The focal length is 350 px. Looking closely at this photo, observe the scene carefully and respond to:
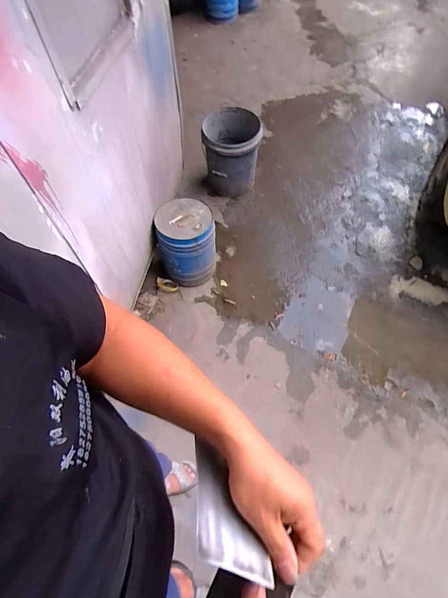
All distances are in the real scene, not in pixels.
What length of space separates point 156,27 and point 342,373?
5.157ft

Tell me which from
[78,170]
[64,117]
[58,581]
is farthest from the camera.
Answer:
[78,170]

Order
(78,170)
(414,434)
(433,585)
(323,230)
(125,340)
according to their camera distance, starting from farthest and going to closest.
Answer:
(323,230) → (414,434) → (433,585) → (78,170) → (125,340)

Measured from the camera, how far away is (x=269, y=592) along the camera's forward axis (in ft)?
1.03

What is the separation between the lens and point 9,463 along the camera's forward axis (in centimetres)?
20.8

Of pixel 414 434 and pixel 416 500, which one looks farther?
pixel 414 434

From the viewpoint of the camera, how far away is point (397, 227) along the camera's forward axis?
2.08 m

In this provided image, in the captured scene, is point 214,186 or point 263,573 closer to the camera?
point 263,573

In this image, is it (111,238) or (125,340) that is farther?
(111,238)

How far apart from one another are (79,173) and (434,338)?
1717 millimetres

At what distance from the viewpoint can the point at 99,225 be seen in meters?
1.14

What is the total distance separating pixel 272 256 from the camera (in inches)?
76.35

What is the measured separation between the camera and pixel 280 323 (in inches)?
69.58

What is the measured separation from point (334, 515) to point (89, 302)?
130.5 centimetres

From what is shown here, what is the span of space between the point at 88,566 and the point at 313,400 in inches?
54.88

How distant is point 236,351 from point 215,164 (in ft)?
3.45

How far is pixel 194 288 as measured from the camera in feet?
6.09

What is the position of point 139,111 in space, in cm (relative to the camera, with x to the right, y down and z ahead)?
(-29.4, -65.1, 120.6)

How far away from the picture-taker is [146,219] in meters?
1.50

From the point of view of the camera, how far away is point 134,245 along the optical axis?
1.45 m

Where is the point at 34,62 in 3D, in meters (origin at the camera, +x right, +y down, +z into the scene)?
(-0.383, -0.477, 0.701)

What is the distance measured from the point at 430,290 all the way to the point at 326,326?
24.17 inches

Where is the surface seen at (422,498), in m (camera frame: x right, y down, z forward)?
(0.769, 0.769, 1.343)
